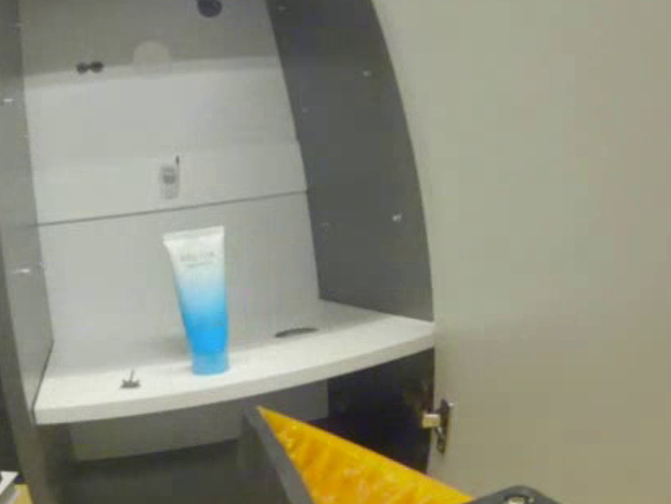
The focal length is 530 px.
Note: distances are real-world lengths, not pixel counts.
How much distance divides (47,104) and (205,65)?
0.813 feet

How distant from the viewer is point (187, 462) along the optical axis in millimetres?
622

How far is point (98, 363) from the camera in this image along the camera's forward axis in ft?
1.633

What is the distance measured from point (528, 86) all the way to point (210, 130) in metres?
0.496

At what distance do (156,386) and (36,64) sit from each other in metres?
0.550

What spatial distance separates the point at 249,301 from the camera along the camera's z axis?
736 millimetres

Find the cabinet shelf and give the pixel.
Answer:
(239,381)

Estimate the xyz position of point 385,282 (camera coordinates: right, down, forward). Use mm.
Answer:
(61, 41, 617)

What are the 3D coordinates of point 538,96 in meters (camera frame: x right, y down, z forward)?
(0.157, -0.113, 0.345)

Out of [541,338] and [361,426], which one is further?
[361,426]

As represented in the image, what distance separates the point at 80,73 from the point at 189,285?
1.431 ft

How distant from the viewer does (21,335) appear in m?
0.339

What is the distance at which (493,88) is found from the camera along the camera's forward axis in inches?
15.16

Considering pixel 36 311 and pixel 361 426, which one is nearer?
pixel 36 311

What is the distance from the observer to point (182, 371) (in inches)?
17.84

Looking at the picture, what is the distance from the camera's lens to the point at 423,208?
51.9cm

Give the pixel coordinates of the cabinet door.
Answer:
[592, 139]

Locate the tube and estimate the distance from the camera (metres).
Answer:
[197,298], 0.446 metres

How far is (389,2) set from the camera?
18.33 inches

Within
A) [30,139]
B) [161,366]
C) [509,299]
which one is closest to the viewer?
[509,299]
